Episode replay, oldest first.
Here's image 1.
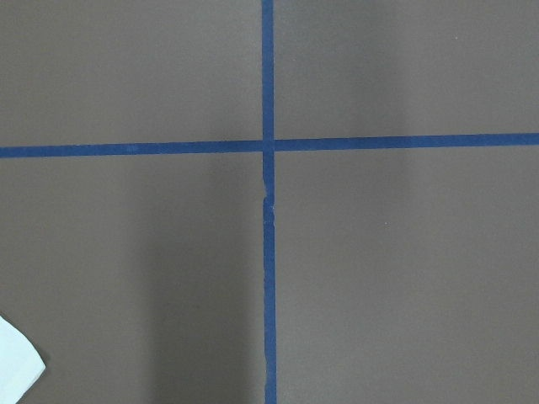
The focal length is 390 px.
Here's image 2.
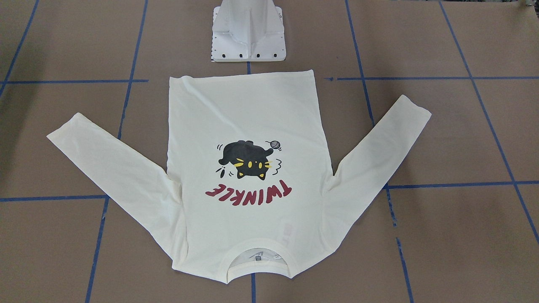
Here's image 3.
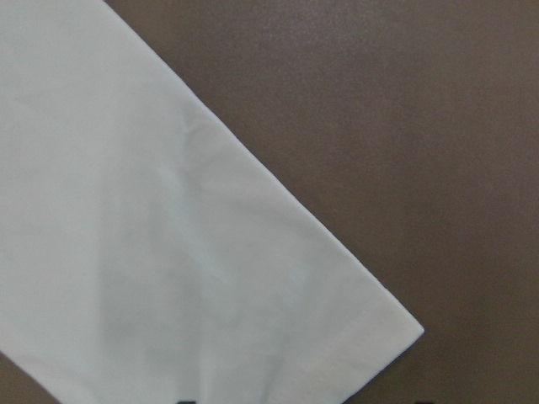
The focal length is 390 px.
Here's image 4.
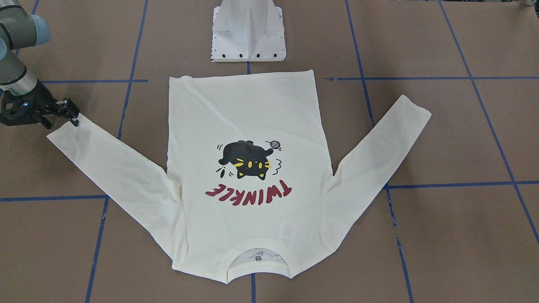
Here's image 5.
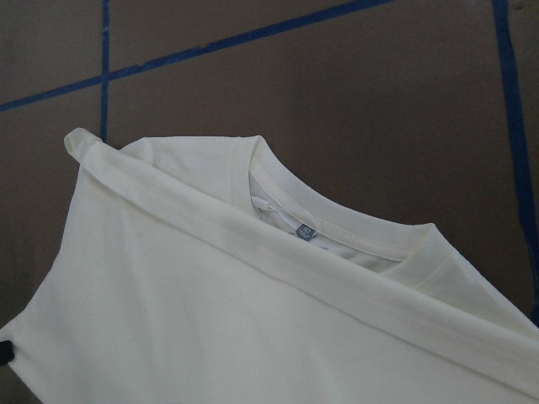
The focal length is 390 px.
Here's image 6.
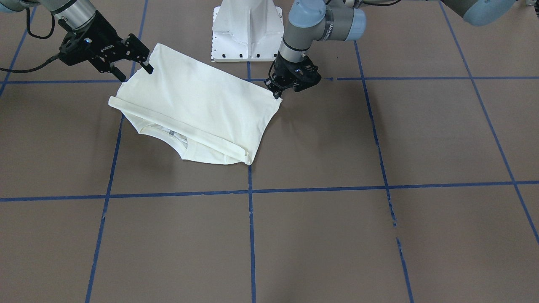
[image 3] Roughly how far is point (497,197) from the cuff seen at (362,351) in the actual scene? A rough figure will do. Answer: Approx. 8 centimeters
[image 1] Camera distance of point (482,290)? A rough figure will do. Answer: Approx. 32 centimeters
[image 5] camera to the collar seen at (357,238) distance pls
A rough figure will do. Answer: Approx. 31 centimeters
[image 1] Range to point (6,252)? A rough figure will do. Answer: Approx. 35 centimeters
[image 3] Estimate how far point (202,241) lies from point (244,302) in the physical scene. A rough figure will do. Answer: Approx. 3 centimeters
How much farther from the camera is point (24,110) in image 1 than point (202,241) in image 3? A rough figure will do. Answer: 20 centimeters
